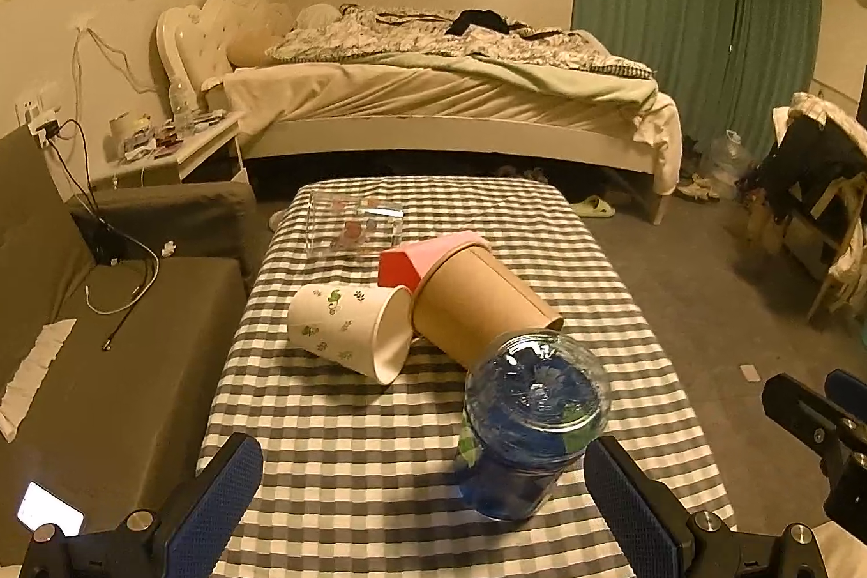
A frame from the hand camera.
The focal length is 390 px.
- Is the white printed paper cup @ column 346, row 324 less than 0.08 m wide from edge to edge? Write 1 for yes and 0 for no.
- 1
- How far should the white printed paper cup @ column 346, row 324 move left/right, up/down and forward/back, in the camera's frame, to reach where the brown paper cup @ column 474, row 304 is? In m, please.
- 0.087 m right / 0.013 m up / 0.000 m forward.
